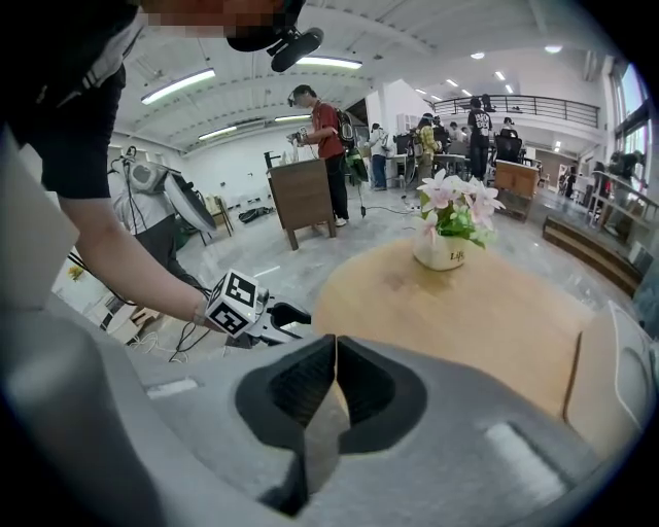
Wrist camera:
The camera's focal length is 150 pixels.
Checking pixel (x=439, y=300) against pixel (x=320, y=237), the one with less depth is pixel (x=439, y=300).
The depth at pixel (x=457, y=138) is 2.5 m.
The depth at pixel (x=259, y=253) is 1.6 m.
The depth of pixel (x=298, y=191) is 1.3 m.
The depth at pixel (x=377, y=288) is 0.3 m.
The estimated depth of pixel (x=344, y=290) from the camera is 0.3 m.
